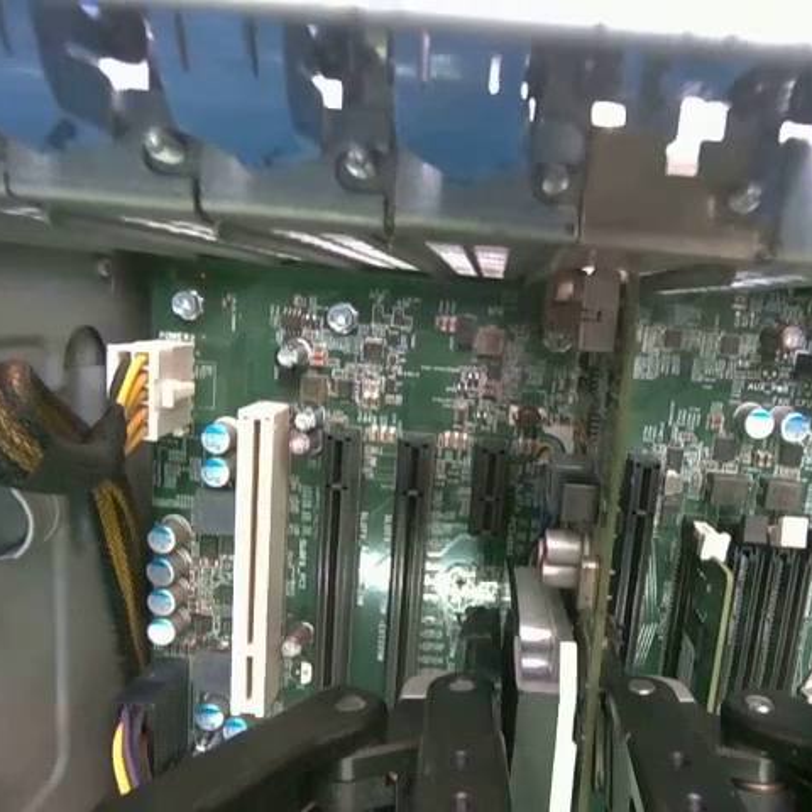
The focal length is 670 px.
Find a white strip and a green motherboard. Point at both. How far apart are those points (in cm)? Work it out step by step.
White strip: at (261, 559), depth: about 17.9 cm
Green motherboard: at (403, 356), depth: about 18.2 cm
Gap in the image plane: about 6.7 cm
Depth gap = 18.2 - 17.9 = 0.3 cm
Straight-line distance = sqrt(gap in the image plane^2 + depth gap^2) = sqrt(6.7^2 + 0.3^2) = 6.7 cm
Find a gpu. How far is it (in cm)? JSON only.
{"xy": [547, 677], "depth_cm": 12.0}
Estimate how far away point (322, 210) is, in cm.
7.2
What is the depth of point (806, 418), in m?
0.178
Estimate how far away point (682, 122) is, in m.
0.070
